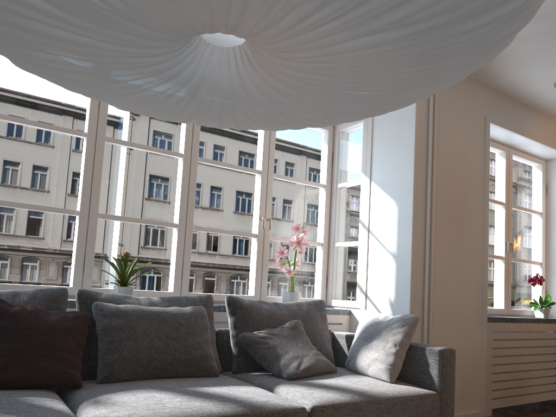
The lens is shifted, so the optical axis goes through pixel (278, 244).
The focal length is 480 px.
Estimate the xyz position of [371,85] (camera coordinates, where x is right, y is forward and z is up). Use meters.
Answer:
(0.23, 1.19, 0.39)

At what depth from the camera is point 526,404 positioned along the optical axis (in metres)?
4.54

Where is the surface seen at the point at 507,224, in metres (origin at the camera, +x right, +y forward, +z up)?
(2.24, 4.68, 0.20)

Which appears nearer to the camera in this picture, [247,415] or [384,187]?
[247,415]

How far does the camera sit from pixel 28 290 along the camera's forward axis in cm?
248

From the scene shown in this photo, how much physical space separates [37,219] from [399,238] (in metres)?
55.9

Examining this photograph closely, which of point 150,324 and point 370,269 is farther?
point 370,269

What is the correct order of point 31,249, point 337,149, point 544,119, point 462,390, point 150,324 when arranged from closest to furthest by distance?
point 150,324 → point 462,390 → point 337,149 → point 544,119 → point 31,249

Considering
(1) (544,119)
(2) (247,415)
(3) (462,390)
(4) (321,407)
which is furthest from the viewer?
(1) (544,119)

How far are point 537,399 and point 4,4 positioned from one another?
4.88m

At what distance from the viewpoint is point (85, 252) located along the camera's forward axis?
3.18 m

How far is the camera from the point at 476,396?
3.90 metres

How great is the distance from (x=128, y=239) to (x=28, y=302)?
52.0 meters

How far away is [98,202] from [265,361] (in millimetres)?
1546

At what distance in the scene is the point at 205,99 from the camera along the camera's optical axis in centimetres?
133

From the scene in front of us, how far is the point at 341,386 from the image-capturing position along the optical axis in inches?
103

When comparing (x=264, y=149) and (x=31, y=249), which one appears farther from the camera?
(x=31, y=249)

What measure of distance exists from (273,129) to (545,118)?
4.19 metres

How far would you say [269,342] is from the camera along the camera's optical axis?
9.57 feet

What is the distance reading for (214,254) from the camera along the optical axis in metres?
52.9

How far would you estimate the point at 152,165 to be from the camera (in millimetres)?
53003

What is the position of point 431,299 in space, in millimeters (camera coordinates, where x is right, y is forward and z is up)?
(1147, 3590, -410)

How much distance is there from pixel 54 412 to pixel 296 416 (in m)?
1.01
